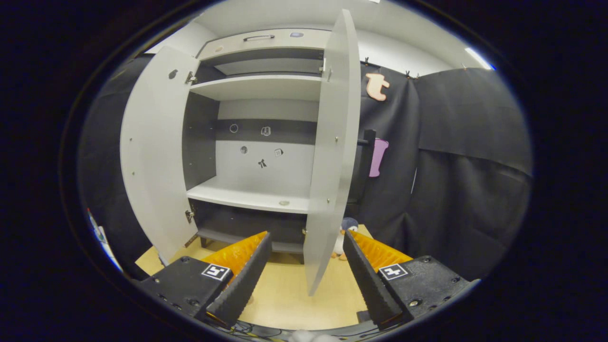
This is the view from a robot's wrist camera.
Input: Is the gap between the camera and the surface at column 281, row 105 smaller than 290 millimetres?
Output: no
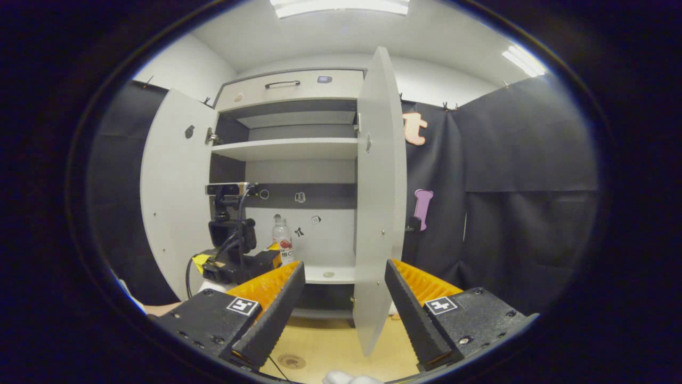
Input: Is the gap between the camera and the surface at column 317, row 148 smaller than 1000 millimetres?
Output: yes
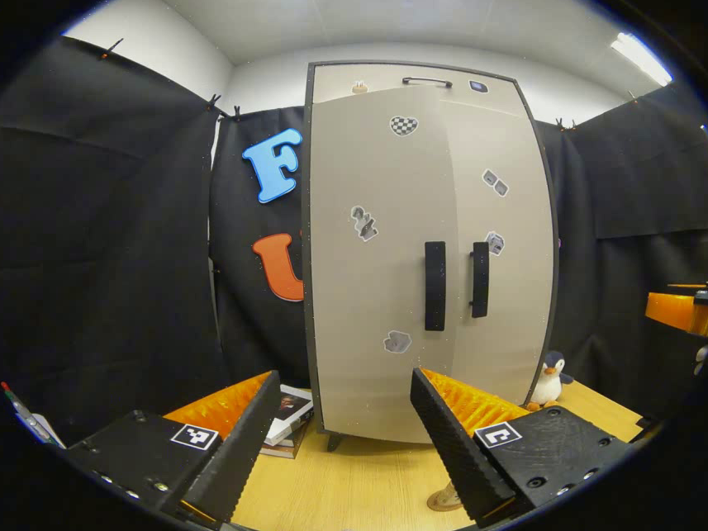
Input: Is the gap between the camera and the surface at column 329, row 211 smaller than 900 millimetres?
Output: yes
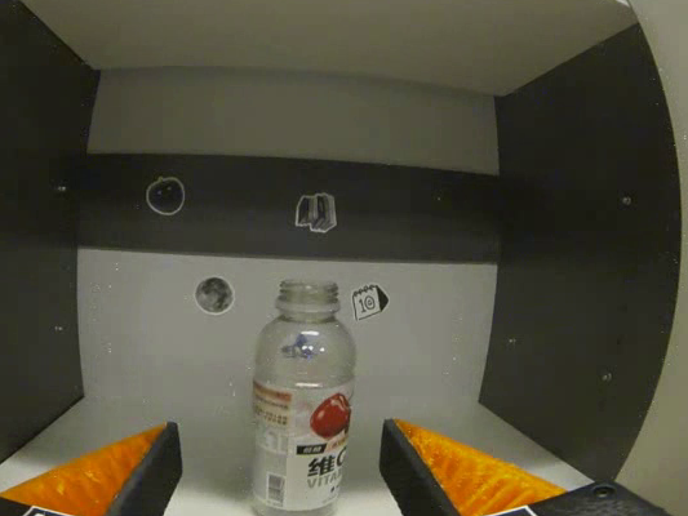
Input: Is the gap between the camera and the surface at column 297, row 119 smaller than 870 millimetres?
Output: yes
